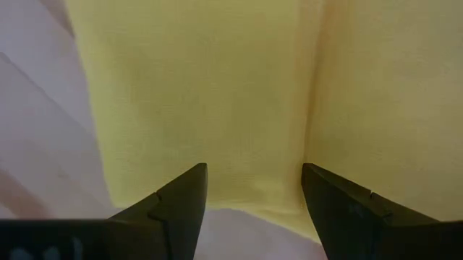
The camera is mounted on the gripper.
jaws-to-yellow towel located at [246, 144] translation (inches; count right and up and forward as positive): -0.1, 0.2, 0.7
